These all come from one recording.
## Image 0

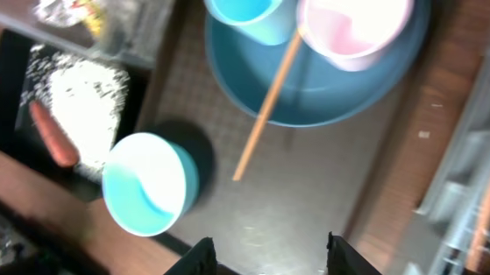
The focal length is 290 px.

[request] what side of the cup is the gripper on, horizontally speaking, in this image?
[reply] left
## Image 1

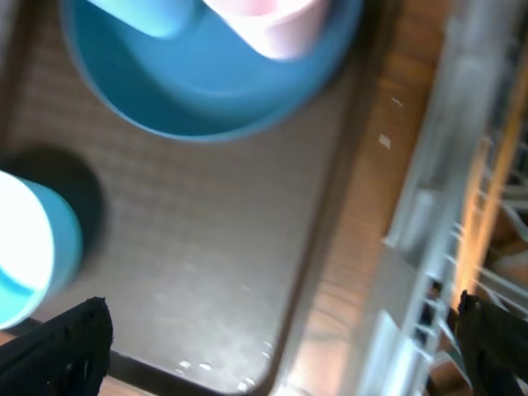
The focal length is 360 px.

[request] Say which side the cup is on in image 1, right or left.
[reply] left
